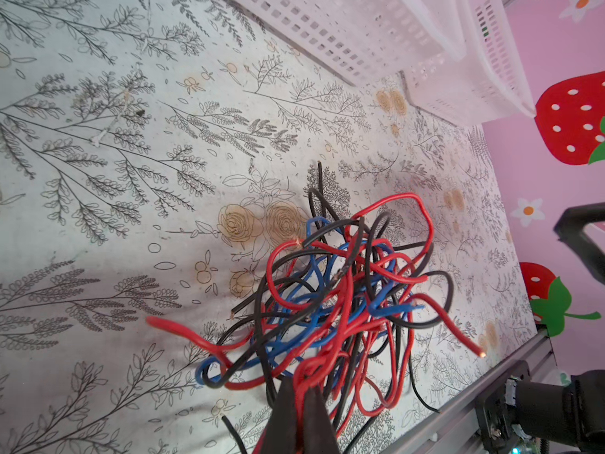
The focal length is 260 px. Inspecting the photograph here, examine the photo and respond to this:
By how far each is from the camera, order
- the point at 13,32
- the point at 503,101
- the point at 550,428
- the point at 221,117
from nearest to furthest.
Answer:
the point at 13,32, the point at 221,117, the point at 550,428, the point at 503,101

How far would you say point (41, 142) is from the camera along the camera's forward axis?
0.13m

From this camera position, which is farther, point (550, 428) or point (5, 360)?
point (550, 428)

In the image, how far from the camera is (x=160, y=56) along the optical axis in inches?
7.21

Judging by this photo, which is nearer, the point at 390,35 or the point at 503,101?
the point at 390,35

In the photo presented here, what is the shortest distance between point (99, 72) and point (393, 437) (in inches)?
13.19

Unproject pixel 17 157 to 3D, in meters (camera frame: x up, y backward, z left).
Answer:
(0.031, -0.125, 0.136)

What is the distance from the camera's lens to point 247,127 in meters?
0.21

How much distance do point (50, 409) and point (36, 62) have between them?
0.16 meters

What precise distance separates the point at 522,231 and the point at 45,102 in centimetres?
80.2

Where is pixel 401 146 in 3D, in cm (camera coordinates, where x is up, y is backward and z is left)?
(10.0, -36.4, -13.4)

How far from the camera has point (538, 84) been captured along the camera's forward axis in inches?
24.17

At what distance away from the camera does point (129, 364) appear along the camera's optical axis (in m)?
0.13

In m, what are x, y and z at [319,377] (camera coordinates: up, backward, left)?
(-0.046, -0.084, -0.006)

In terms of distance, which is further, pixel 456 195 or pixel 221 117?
pixel 456 195

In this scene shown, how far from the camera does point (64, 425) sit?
0.364ft

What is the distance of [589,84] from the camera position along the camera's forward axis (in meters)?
0.55

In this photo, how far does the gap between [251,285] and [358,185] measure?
16.0 cm

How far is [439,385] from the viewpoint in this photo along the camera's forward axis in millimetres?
287

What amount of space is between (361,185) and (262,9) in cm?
17.1

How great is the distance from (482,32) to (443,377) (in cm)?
57.4

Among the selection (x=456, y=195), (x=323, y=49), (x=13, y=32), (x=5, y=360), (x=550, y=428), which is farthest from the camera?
(x=456, y=195)

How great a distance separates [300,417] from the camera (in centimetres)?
7.0
